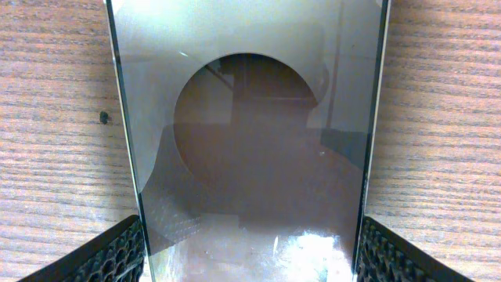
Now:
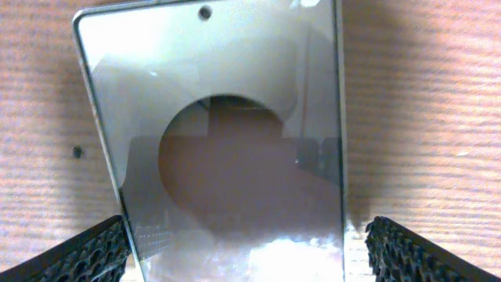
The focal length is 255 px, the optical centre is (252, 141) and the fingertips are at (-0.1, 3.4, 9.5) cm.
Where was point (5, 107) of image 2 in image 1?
[32, 70]
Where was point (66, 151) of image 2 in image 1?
[93, 117]
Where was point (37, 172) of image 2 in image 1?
[66, 139]
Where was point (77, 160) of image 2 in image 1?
[104, 125]
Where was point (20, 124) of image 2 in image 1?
[48, 88]
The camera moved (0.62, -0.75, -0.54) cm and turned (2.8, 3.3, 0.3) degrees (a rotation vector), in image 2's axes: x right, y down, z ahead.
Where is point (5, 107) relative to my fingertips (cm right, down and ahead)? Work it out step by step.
In image 1: (32, 70)
Lens distortion: small
With the camera's turn undone = (32, 70) rotated by (-2.8, -3.3, -0.3) degrees = (8, 81)
Shift in y = 81 − 107 = -26 px
Pixels from centre = 81 − 141 = -60 px
Depth = (focal length × move down − pixels from centre × move ahead) / shift = (255 × (-0.75) − (-60) × (-0.54)) / (-26) = (-191.25 − 32.4) / (-26) = -223.65 / (-26) = 8.6 cm
Right of the camera = (x − centre x) × depth / focal length = (5 − 252) × 8.6 / 255 = -8.3 cm
Down from the camera = (y − centre y) × depth / focal length = (107 − 141) × 8.6 / 255 = -1.1 cm
From the fingertips = (right, down, depth) − fingertips = (-8.3, -1.1, 8.6) − (-0.1, 3.4, 9.5) = (-8.2, -4.5, -0.9) cm
Between the fingers? no
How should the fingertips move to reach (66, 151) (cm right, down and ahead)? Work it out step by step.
In image 1: (93, 117)
Lens distortion: small
With the camera's turn undone = (93, 117) rotated by (-2.8, -3.3, -0.3) degrees = (72, 130)
Shift in y = 130 − 151 = -21 px
Pixels from centre = 130 − 141 = -11 px
Depth = (focal length × move down − pixels from centre × move ahead) / shift = (255 × (-0.75) − (-11) × (-0.54)) / (-21) = (-191.25 − 5.94) / (-21) = -197.19 / (-21) = 9.4 cm
Right of the camera = (x − centre x) × depth / focal length = (66 − 252) × 9.4 / 255 = -6.9 cm
Down from the camera = (y − centre y) × depth / focal length = (151 − 141) × 9.4 / 255 = 0.4 cm
From the fingertips = (right, down, depth) − fingertips = (-6.9, 0.4, 9.4) − (-0.1, 3.4, 9.5) = (-6.8, -3.0, -0.1) cm
Between the fingers? no
